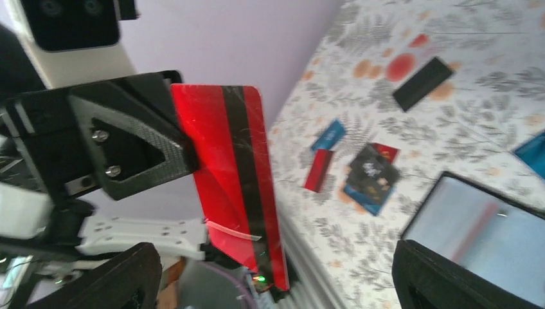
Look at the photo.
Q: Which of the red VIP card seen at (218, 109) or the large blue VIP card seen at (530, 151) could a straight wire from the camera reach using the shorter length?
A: the red VIP card
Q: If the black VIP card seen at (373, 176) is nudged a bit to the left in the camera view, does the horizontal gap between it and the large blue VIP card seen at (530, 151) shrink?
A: no
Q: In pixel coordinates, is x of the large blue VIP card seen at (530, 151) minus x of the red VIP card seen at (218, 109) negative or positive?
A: positive
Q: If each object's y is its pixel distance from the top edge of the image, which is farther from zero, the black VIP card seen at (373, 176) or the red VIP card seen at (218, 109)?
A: the black VIP card
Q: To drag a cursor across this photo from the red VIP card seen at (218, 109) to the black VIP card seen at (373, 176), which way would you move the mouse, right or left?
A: right
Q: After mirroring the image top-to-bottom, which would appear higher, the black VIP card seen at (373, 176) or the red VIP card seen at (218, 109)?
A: the black VIP card
